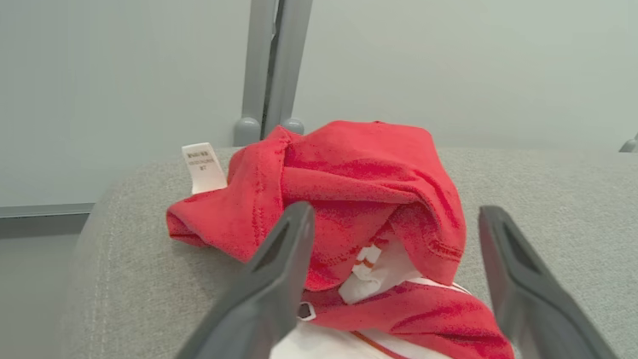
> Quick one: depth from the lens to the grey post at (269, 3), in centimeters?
58.9 cm
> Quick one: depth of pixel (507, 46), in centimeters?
73.0 cm
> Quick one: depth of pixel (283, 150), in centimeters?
23.6 cm
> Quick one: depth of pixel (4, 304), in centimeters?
60.1 cm
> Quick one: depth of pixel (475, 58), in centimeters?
72.8 cm
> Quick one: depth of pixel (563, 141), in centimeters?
94.5 cm
